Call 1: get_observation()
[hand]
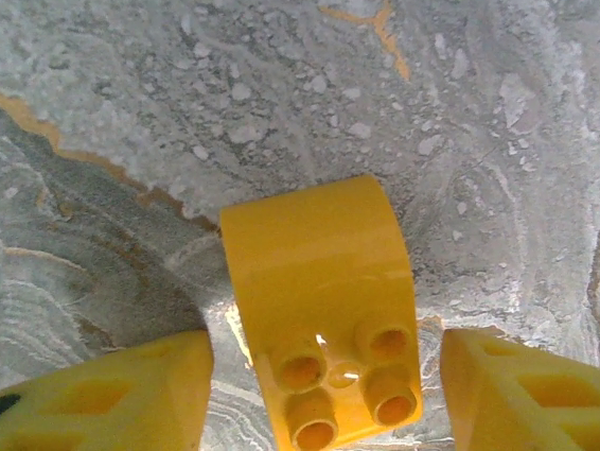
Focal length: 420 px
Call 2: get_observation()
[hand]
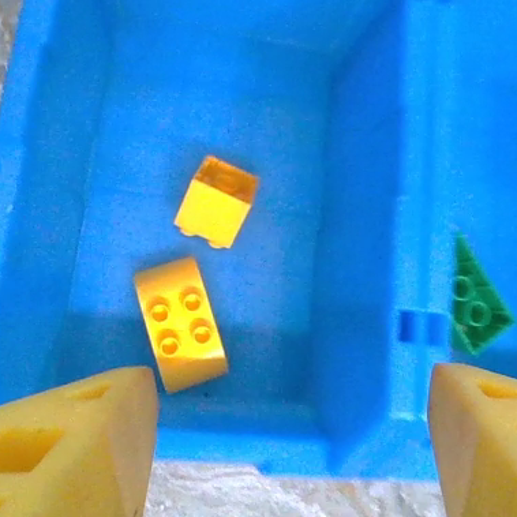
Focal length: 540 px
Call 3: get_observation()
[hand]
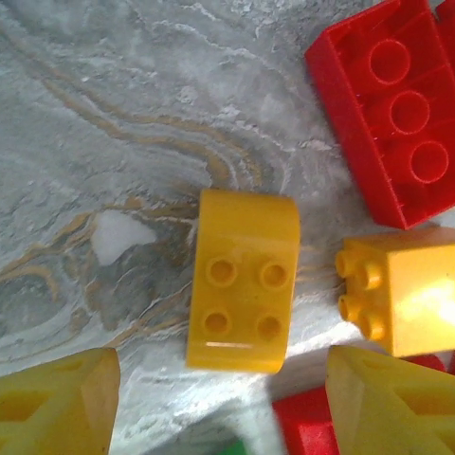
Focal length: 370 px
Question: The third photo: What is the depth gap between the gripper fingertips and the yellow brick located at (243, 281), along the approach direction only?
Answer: Close to 2.7 cm.

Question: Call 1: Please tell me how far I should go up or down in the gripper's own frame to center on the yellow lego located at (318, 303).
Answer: Estimate: 2.4 cm up.

